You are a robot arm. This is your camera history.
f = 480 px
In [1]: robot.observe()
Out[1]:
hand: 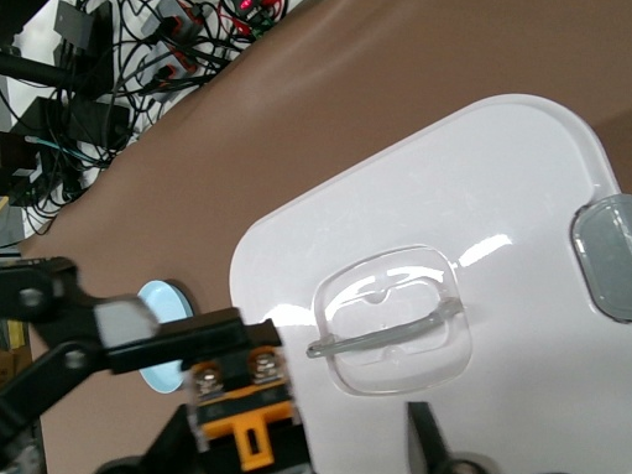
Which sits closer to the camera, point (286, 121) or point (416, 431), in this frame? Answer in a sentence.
Of point (286, 121) and point (416, 431), the shallower in depth is point (416, 431).
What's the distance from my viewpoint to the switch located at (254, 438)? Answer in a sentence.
Relative to the camera, the switch located at (254, 438) sits at a depth of 12.2 cm.
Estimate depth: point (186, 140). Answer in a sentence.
Along the camera's viewing axis, point (186, 140) is 77.1 cm out.
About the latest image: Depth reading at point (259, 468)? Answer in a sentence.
Looking through the camera, point (259, 468) is about 12.1 cm away.
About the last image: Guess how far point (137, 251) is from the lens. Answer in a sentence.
Measured from the camera, point (137, 251) is 86.8 cm away.
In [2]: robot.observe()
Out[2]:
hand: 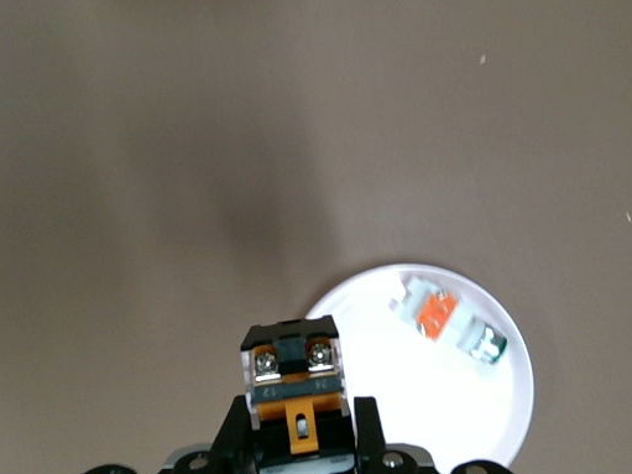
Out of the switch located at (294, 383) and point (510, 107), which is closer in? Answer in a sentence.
Of point (510, 107) and the switch located at (294, 383), the one nearer the lens is the switch located at (294, 383).
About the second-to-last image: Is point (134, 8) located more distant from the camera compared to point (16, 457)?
Yes.
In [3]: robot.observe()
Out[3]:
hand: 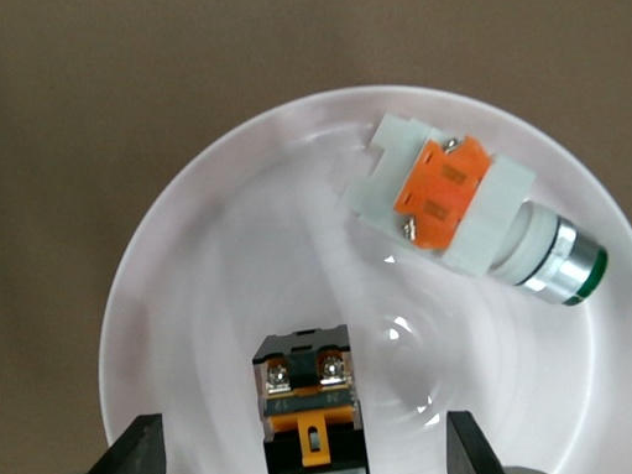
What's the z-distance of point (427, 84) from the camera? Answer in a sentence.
From where the picture was taken, point (427, 84) is about 17.0 cm away.
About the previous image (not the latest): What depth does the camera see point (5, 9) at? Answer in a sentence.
From the lens, point (5, 9) is about 38.2 cm away.
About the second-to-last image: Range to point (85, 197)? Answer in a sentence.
The depth at point (85, 197) is 37.7 cm.
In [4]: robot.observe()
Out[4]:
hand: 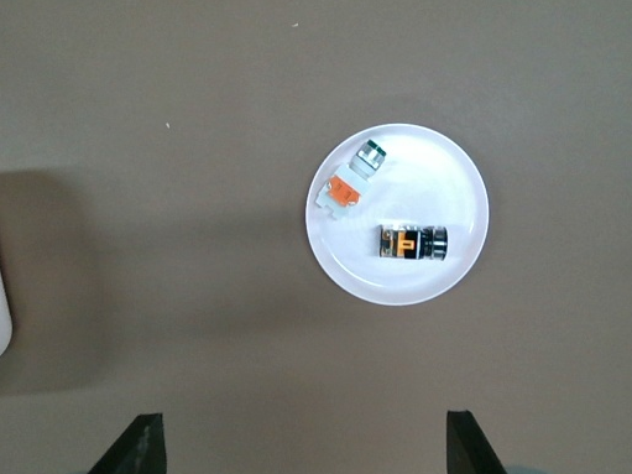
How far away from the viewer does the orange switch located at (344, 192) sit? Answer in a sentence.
The camera is separated from the orange switch located at (344, 192) by 47.1 cm.
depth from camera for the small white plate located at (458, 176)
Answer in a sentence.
From the look of it, the small white plate located at (458, 176) is 47.8 cm from the camera.
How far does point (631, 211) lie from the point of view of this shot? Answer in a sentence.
The distance from the camera to point (631, 211) is 47.0 cm.
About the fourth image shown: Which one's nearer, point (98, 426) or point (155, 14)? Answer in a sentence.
Comparing how far point (98, 426) and point (155, 14) are from the camera, the nearer is point (155, 14).
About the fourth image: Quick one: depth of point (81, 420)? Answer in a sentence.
Relative to the camera, point (81, 420) sits at a depth of 57.4 cm.
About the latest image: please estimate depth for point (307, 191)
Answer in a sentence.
Point (307, 191) sits 50.5 cm from the camera.
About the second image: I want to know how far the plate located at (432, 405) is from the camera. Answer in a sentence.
The plate located at (432, 405) lies at roughly 35.9 cm from the camera.
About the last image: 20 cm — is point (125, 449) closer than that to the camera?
Yes.
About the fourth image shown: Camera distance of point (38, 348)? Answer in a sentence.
Point (38, 348) is at a depth of 56.7 cm.
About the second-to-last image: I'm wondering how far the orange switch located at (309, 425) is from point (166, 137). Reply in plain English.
Straight-line distance, point (166, 137) to the orange switch located at (309, 425): 10.9 cm.
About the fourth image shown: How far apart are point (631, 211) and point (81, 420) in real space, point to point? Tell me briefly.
Straight-line distance, point (631, 211) to point (81, 420): 65.7 cm.
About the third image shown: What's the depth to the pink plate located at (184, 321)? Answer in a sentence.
The pink plate located at (184, 321) sits 16.7 cm from the camera.
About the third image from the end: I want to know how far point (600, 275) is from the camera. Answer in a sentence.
The camera is separated from point (600, 275) by 35.9 cm.
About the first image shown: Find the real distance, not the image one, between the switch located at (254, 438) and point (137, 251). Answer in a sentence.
Between the switch located at (254, 438) and point (137, 251), the distance is 80.5 cm.
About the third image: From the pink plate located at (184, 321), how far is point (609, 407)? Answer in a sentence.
The estimated distance from point (609, 407) to the pink plate located at (184, 321) is 14.9 cm.
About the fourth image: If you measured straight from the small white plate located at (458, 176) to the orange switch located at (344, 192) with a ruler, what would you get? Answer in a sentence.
The 3D distance between the small white plate located at (458, 176) and the orange switch located at (344, 192) comes to 11.7 cm.
